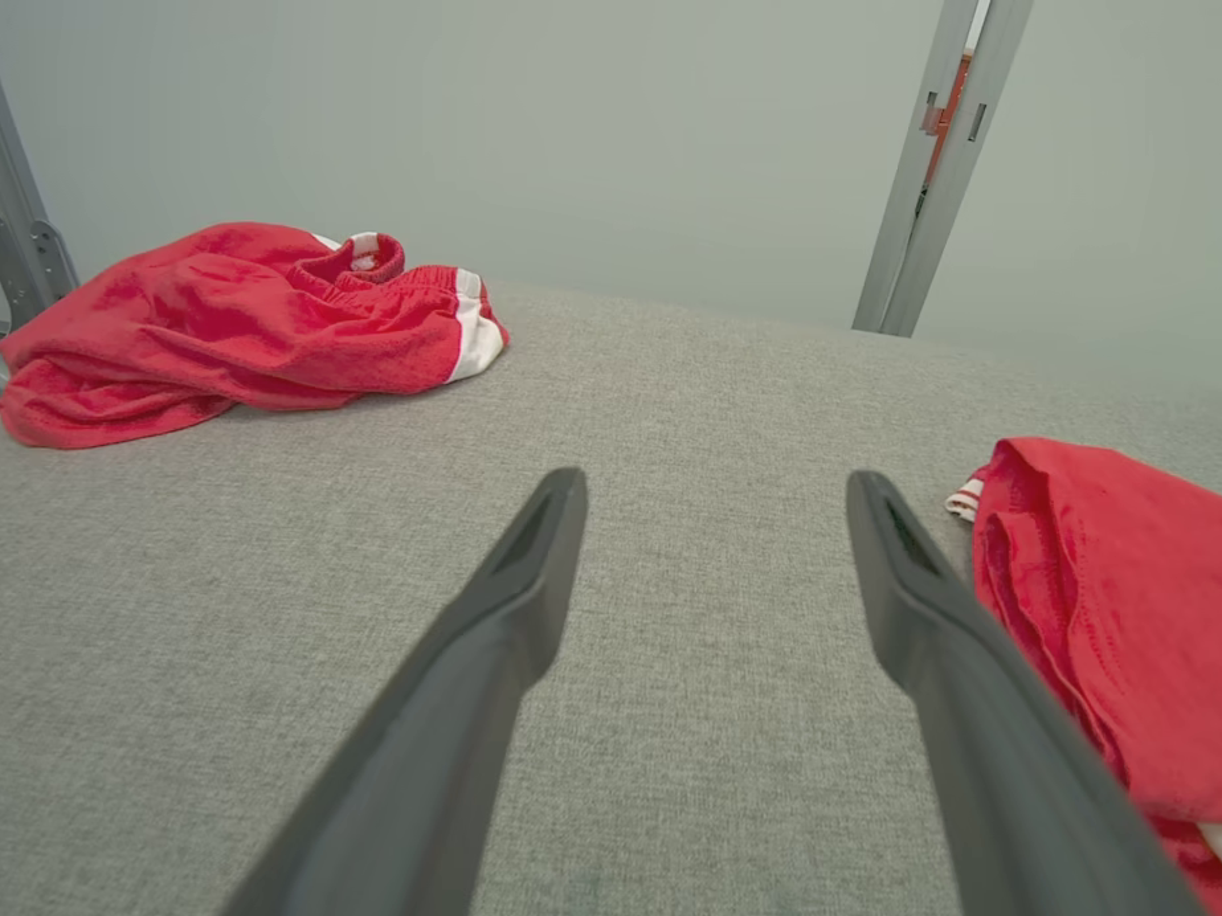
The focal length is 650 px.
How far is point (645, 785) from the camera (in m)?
0.18
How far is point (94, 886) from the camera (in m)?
0.14
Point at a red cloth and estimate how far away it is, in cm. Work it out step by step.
Pixel: (257, 315)
Edge pixels: (6, 359), (480, 283)
Apparent size = √((480 - 6)² + (359 - 283)²) = 480 px
True size ≈ 22.1 cm
Distance from the camera = focal length · true size / apparent size = 650 · 22.1 / 480 = 29.9 cm
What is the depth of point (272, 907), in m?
0.05
